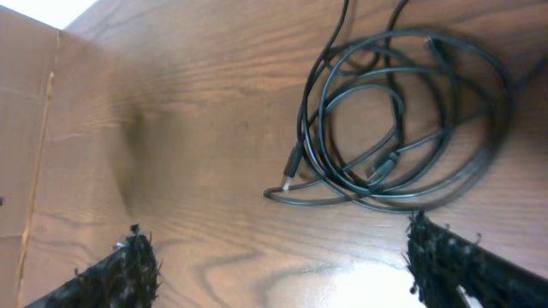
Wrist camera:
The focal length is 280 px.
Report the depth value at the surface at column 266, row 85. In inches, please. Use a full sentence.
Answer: The surface at column 266, row 85 has a depth from the camera of 12.6 inches.
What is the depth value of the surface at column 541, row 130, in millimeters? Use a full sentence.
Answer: The surface at column 541, row 130 has a depth from the camera of 178 millimeters.
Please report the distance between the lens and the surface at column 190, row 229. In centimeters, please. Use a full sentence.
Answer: From the lens, the surface at column 190, row 229 is about 36.5 centimeters away.
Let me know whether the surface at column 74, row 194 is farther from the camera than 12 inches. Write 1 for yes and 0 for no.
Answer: 1
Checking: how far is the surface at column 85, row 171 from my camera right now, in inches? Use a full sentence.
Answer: Seen from the camera, the surface at column 85, row 171 lies at a depth of 22.9 inches.
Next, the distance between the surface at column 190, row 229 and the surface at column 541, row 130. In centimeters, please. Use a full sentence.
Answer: The real-world distance between the surface at column 190, row 229 and the surface at column 541, row 130 is approximately 35.7 centimeters.
